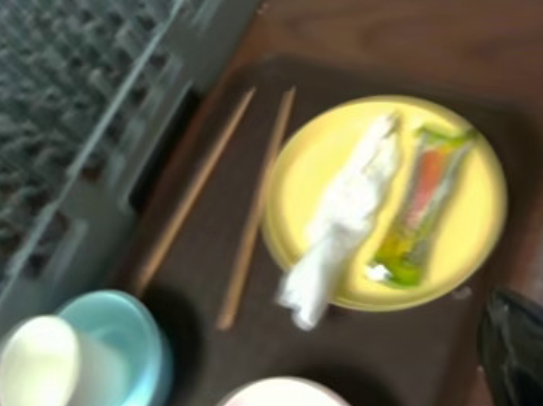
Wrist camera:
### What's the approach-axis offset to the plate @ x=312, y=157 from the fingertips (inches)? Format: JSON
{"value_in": 14}

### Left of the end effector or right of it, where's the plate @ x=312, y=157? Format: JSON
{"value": "right"}

